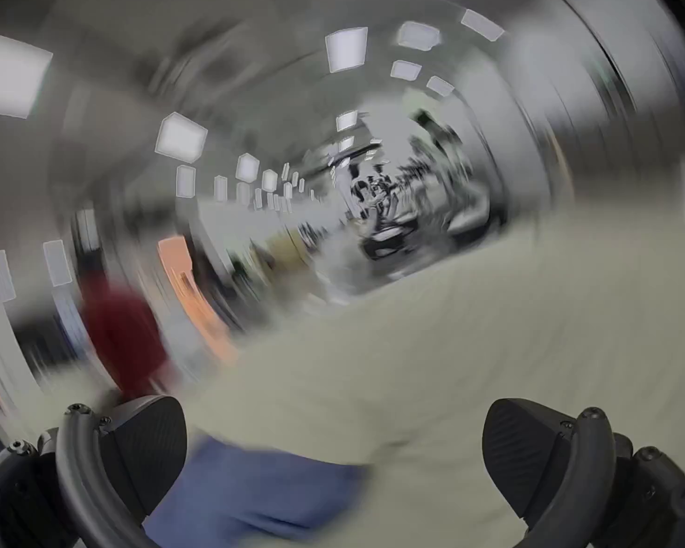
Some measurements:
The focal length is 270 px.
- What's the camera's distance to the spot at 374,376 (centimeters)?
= 55.1
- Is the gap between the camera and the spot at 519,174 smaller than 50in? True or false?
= False.
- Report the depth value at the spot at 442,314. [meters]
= 0.707
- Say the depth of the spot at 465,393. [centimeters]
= 40.0
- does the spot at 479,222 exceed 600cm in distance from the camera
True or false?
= False.
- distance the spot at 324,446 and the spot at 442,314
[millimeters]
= 479
